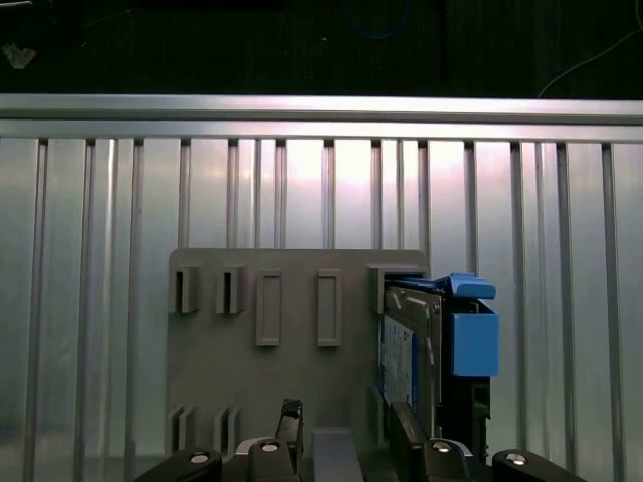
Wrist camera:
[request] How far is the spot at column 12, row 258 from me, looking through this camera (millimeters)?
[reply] About 316 mm from the camera.
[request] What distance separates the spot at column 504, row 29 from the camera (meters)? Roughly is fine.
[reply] Roughly 1.13 m.
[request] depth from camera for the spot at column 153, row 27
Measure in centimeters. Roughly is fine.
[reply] I'd estimate 110 cm.
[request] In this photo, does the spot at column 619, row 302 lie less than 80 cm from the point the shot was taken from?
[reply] yes
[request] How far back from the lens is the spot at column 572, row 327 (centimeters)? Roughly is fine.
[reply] The spot at column 572, row 327 sits about 33 cm away.
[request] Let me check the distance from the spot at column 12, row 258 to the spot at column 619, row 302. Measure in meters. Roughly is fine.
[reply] Roughly 0.50 m.
